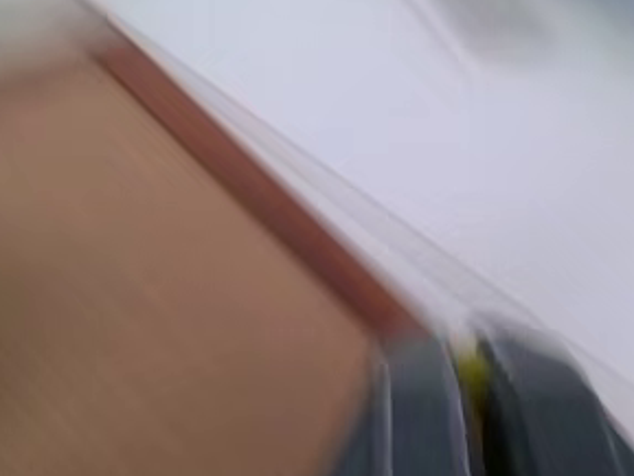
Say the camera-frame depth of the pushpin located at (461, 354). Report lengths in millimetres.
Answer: 82
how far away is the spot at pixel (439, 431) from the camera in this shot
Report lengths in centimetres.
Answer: 6.9
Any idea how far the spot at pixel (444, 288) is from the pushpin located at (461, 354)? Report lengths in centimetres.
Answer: 19.9
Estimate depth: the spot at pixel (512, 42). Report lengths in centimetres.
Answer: 38.9
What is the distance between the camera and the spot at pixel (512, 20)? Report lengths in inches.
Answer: 15.8
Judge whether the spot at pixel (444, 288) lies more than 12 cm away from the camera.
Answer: Yes.
